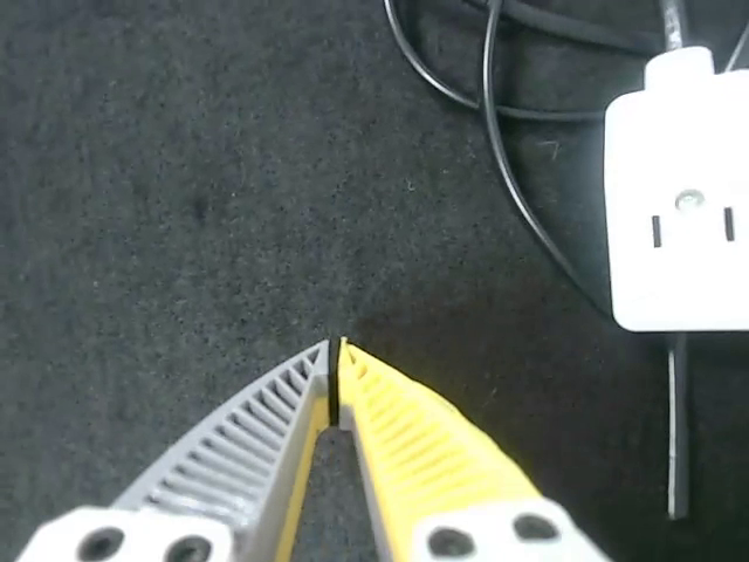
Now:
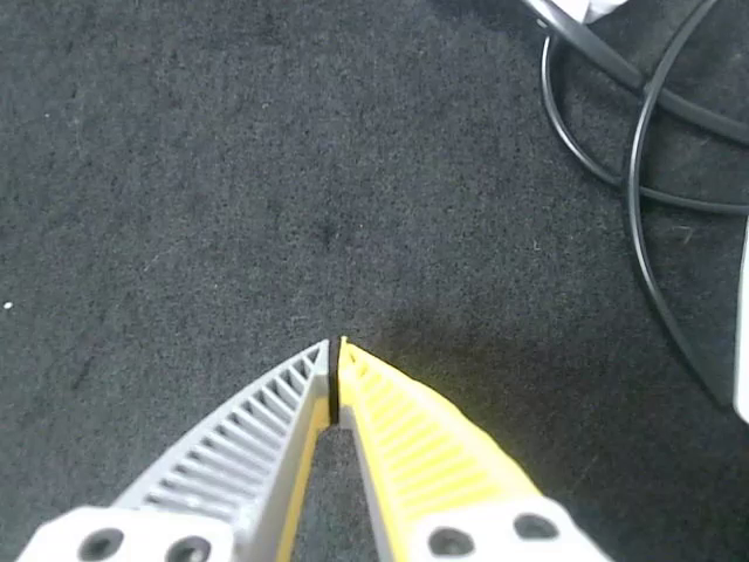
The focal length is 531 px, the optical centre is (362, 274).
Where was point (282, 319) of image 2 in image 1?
[168, 305]
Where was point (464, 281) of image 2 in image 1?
[344, 234]
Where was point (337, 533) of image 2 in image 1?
hidden
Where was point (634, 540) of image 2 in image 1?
[543, 461]
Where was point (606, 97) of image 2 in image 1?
[460, 19]
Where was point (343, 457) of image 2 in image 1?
hidden
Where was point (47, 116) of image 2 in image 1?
out of view
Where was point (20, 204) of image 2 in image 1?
out of view
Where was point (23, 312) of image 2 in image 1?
out of view
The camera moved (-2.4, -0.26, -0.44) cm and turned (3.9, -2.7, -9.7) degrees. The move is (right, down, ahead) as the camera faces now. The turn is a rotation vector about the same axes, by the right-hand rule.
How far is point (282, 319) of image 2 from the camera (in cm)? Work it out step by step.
Same point in image 1: (168, 305)
Lens distortion: small
With the camera's turn undone = (168, 305) rotated by (-3.9, 2.7, 9.7) degrees = (190, 310)
Shift in x = 190 - 282 = -92 px
Pixels from centre = 190 - 362 = -172 px
Depth = (focal length * move right - pixels from centre * move ahead) / shift = (531 * (-2.4) - (-172) * (-0.44)) / (-92) = (-1274.4 - 75.68) / (-92) = -1350.08 / (-92) = 14.7 cm
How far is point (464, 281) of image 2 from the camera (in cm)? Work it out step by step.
Same point in image 1: (344, 234)
Lens distortion: small
With the camera's turn undone = (344, 234) rotated by (-3.9, 2.7, 9.7) degrees = (373, 270)
Shift in x = 373 - 464 = -91 px
Pixels from centre = 373 - 362 = 11 px
Depth = (focal length * move right - pixels from centre * move ahead) / shift = (531 * (-2.4) - 11 * (-0.44)) / (-91) = (-1274.4 - (-4.84)) / (-91) = -1269.56 / (-91) = 14.0 cm
